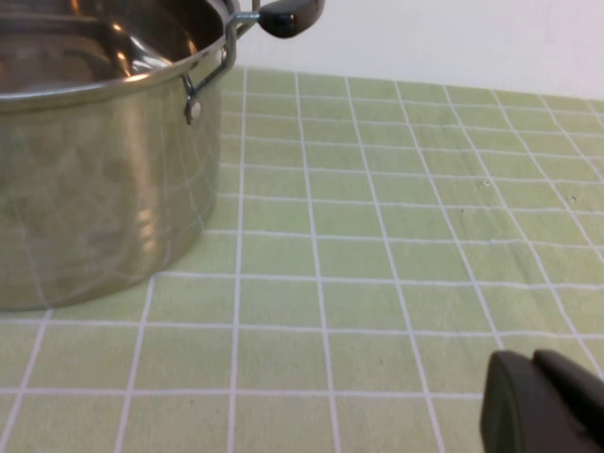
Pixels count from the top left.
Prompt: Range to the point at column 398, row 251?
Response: Estimated at 14.5 inches.

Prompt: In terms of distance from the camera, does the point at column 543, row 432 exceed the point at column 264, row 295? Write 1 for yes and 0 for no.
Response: 0

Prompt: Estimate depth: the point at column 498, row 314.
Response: 13.2 inches.

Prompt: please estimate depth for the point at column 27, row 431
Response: Around 9.8 inches.

